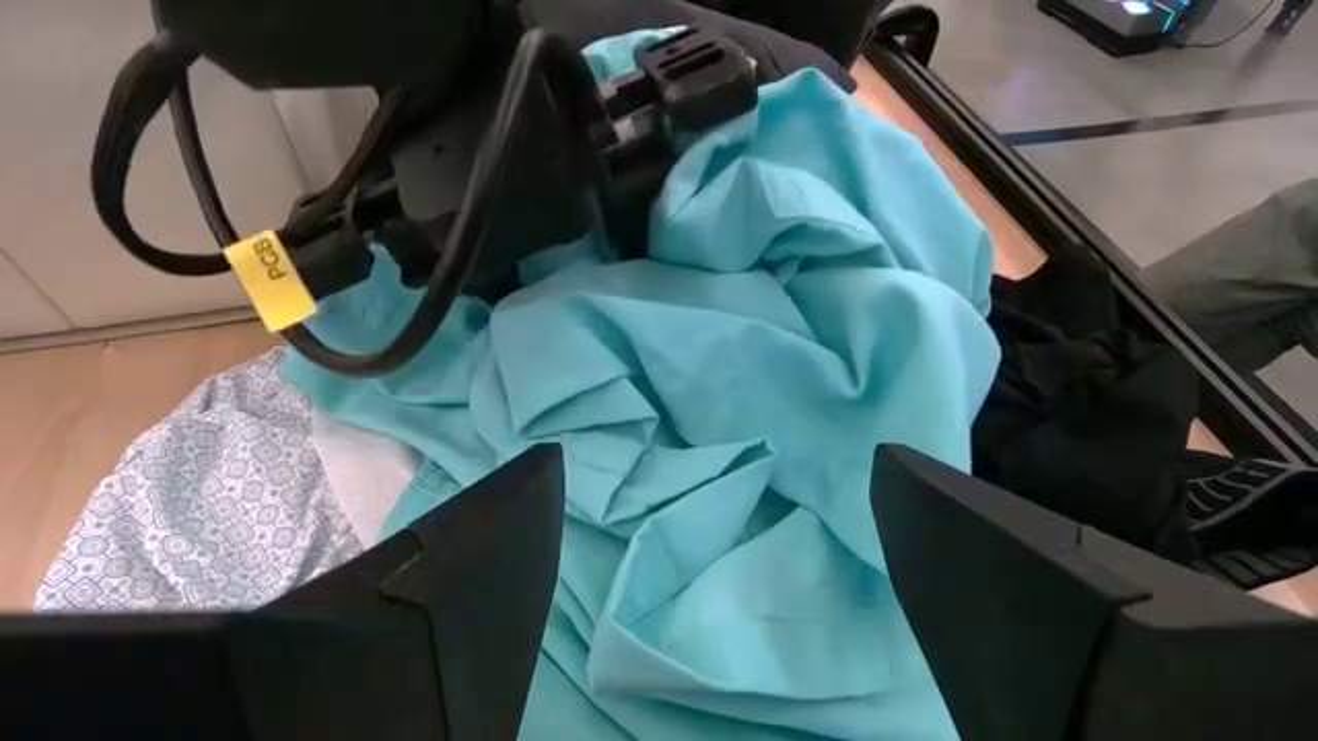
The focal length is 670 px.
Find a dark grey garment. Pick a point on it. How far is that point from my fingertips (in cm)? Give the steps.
Where the fingertips would meet: at (719, 489), depth ~ 10.9 cm
Dark grey garment: at (1232, 280), depth ~ 89.1 cm
Forward = object depth - fingertip depth = 89.1 - 10.9 = 78.2 cm
Right of the fingertips ~ 76.5 cm
Down from the fingertips ~ -14.4 cm
Straight-line distance = sqrt(forward**2 + right**2 + down**2) = sqrt(78.2**2 + 76.5**2 + (-14.4)**2) = 110.3 cm
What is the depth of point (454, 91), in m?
0.179
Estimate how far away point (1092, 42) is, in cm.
254.2
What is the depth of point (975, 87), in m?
2.299
